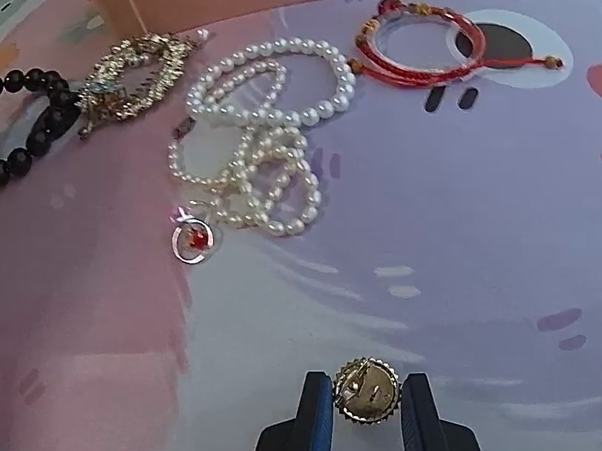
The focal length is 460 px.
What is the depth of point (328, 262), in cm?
16.3
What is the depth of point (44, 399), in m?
0.148
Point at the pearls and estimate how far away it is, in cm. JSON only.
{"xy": [269, 139], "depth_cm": 17.7}
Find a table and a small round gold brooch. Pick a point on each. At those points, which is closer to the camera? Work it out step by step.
Table: at (492, 251), depth ≈ 16.1 cm
Small round gold brooch: at (367, 396), depth ≈ 13.3 cm
Depths: 13.3 < 16.1
Closer to the camera: small round gold brooch
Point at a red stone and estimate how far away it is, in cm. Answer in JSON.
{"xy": [194, 239], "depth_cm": 17.0}
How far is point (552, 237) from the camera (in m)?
0.161
